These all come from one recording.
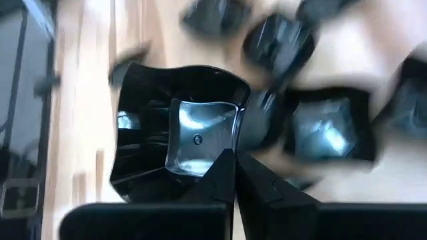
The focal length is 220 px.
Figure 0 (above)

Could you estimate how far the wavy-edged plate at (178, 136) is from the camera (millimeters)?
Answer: 143 mm
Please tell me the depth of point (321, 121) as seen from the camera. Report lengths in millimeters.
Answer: 234 mm
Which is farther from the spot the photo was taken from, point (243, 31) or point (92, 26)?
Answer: point (92, 26)
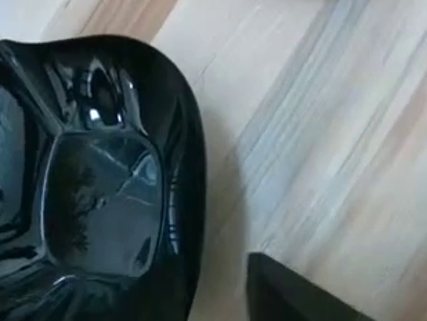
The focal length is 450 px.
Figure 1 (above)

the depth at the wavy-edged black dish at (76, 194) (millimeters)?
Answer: 123 mm
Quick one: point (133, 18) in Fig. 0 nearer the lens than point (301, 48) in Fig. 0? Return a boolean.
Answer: false
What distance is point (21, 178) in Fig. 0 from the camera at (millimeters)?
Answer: 339 mm
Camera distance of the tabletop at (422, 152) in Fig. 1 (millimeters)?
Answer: 128 mm
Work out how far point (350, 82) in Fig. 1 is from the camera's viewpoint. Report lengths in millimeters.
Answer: 138 mm
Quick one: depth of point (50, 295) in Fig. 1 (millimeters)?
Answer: 115 mm
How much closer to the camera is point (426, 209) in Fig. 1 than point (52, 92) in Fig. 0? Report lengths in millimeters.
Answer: 262 mm
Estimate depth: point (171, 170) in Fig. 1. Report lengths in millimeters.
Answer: 117 mm
